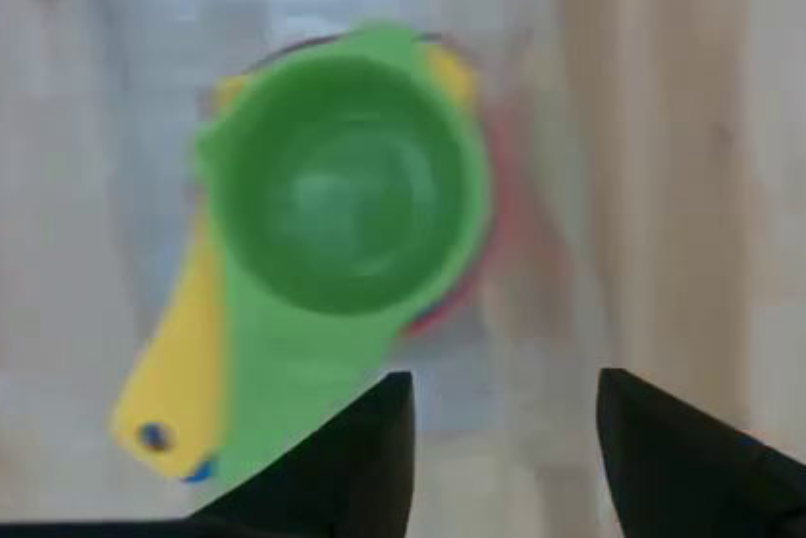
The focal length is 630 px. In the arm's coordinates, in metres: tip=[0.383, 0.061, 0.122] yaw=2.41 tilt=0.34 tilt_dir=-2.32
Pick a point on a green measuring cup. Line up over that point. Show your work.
Green measuring cup: at (340, 157)
Going straight down, the gripper lands at: (473, 338)
Error right in the image ~ -0.039 m
Error up in the image ~ 0.056 m
Image right, in the arm's axes = (cos(yaw), sin(yaw)) = (cos(2.41), sin(2.41)) = (-0.744, 0.668)
Image up, in the arm's axes = (-sin(yaw), cos(yaw)) = (-0.668, -0.744)
Move = error right * image right + error up * image up = -0.039 * (-0.744, 0.668) + 0.056 * (-0.668, -0.744) = (-0.008, -0.068) m
New position = tip + move = (0.383, 0.061) + (-0.008, -0.068) = (0.375, -0.007) m
Length of the move = sqrt((-0.008)**2 + (-0.068)**2) = 0.068 m
Lined up already (within 0.02 m)? 0.068 >= 0.02, so no
